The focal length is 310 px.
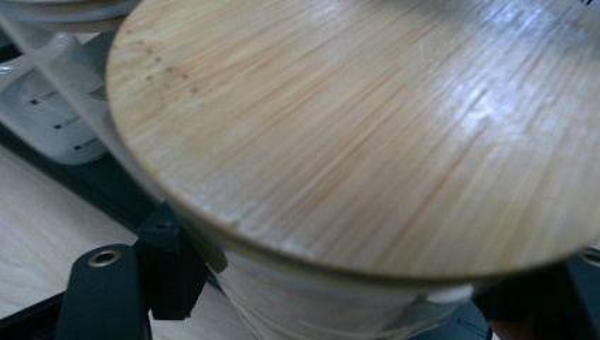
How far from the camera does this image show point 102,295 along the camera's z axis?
2.48 inches

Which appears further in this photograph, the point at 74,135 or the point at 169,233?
the point at 74,135

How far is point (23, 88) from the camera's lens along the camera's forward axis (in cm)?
16.4

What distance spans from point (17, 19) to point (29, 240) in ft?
0.451

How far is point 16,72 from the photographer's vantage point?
6.19 inches

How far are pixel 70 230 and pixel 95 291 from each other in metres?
0.181

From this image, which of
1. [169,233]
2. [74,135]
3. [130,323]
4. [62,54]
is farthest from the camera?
[74,135]

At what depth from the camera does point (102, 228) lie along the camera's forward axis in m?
0.207

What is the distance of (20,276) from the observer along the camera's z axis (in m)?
0.189

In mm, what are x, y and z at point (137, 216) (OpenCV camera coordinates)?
(-108, 31, 204)

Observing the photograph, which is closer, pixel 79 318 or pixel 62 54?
pixel 79 318

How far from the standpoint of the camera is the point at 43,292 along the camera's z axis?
184 mm

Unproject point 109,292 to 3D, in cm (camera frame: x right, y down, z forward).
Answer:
(-4.0, 2.6, 6.4)

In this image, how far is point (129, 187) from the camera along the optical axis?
0.706 ft

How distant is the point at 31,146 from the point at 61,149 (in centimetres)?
3.9

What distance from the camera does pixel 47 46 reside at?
16.0 cm

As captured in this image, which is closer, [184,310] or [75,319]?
[75,319]

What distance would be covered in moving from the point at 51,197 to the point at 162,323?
0.126 metres

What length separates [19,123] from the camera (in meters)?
0.183

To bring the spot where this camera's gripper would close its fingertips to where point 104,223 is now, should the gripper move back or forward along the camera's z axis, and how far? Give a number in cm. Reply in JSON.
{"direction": "forward", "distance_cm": 9.7}

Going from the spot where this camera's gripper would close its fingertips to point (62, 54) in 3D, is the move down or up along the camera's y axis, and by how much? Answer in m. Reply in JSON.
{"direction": "up", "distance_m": 0.070}

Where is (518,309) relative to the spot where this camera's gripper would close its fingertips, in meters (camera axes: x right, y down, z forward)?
(0.045, 0.028, -0.037)

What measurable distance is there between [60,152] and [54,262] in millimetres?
72

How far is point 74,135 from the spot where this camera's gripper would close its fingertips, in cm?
17.9

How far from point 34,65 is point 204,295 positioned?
0.156 meters

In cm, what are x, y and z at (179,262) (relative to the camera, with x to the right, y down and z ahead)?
(-3.1, 2.4, 7.9)

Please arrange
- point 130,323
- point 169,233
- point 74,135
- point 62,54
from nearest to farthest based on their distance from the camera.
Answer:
point 130,323
point 169,233
point 62,54
point 74,135
